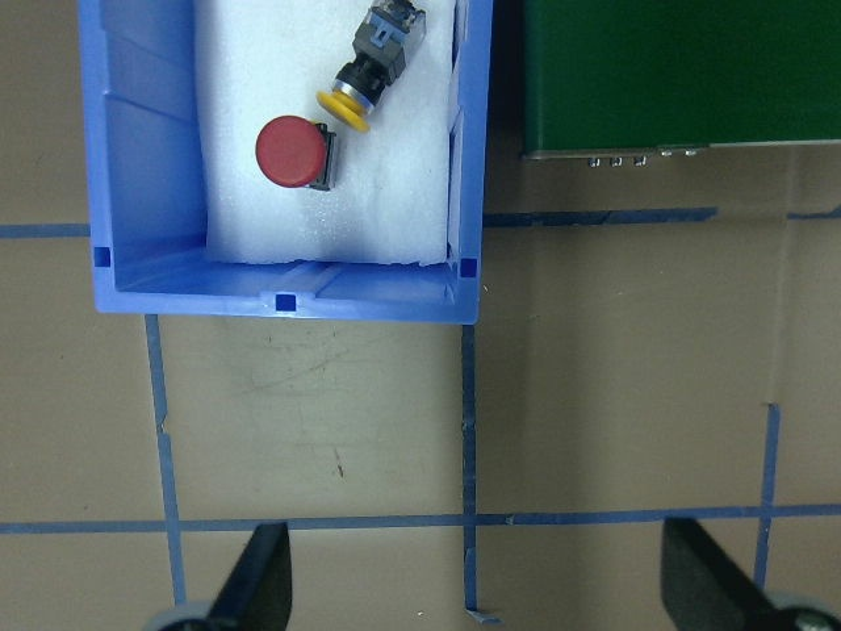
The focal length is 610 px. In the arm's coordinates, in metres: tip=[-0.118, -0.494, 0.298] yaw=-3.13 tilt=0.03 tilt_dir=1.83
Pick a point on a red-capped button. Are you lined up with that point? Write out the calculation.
Red-capped button: at (291, 143)
Where the gripper would land: (439, 334)
Error right in the image ≈ -0.082 m
Error up in the image ≈ 0.128 m
Image right, in the arm's axes = (cos(yaw), sin(yaw)) = (cos(-3.13), sin(-3.13)) = (-1.000, -0.012)
Image up, in the arm's axes = (-sin(yaw), cos(yaw)) = (0.012, -1.000)
Move = error right × image right + error up × image up = -0.082 × (-1.000, -0.012) + 0.128 × (0.012, -1.000) = (0.084, -0.127) m
New position = tip + move = (-0.118, -0.494) + (0.084, -0.127) = (-0.034, -0.621) m
Length of the move = √(0.084² + (-0.127)²) = 0.152 m
Lined up (within 0.02 m)? 0.152 ≥ 0.02, so no
